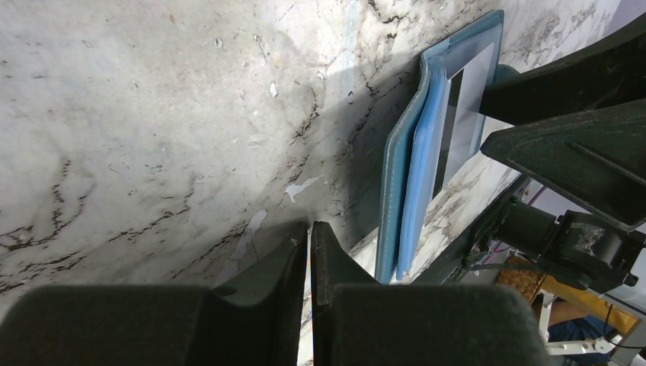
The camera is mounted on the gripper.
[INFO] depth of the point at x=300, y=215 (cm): 15
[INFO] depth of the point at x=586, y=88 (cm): 19
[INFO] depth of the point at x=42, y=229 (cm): 8
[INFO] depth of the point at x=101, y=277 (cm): 9
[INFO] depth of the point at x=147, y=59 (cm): 8
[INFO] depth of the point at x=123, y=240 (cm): 9
